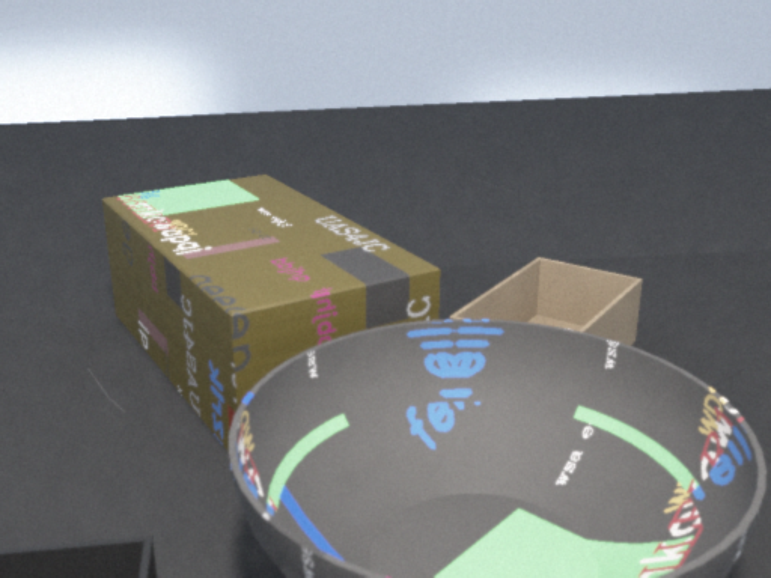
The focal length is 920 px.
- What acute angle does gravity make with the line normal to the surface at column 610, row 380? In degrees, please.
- 73°
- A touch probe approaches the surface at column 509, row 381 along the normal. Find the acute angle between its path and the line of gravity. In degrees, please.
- 59°
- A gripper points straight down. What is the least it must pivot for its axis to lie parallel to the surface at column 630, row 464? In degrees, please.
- 46°
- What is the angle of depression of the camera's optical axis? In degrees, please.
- 22°
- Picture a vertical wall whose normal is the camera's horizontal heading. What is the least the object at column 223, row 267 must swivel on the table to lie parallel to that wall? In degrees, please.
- 59°
